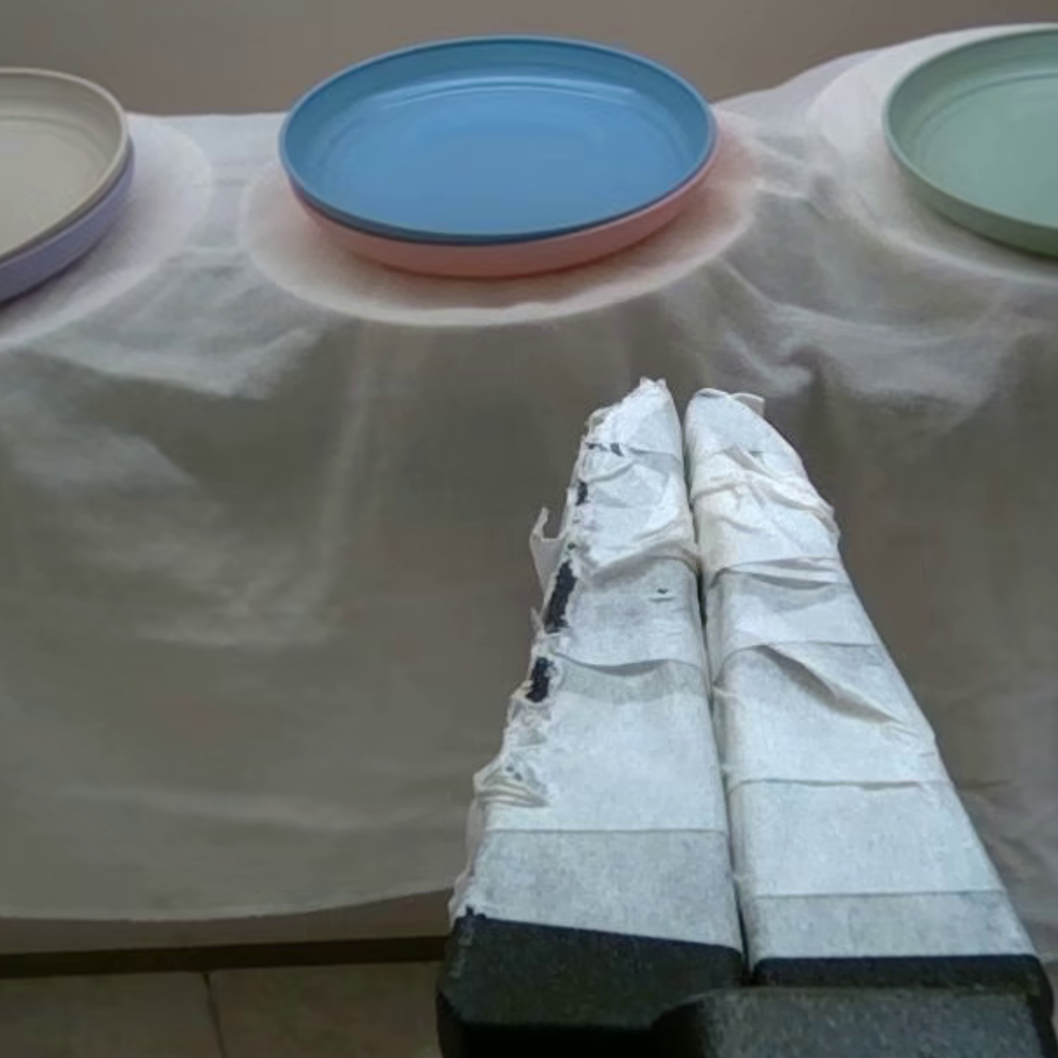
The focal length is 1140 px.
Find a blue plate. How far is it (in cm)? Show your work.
Location: (480, 140)
Edge pixels: (282, 152), (714, 128)
Span in pixels = sqrt((714 - 282)**2 + (152 - 128)**2) = 433 px
Real span ~ 19.4 cm
Depth = focal length * real span / span in pixels = 1140 * 19.4 / 433 = 51.1 cm
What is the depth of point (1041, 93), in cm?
55.9
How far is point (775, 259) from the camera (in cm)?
47.7
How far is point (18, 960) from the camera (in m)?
0.779
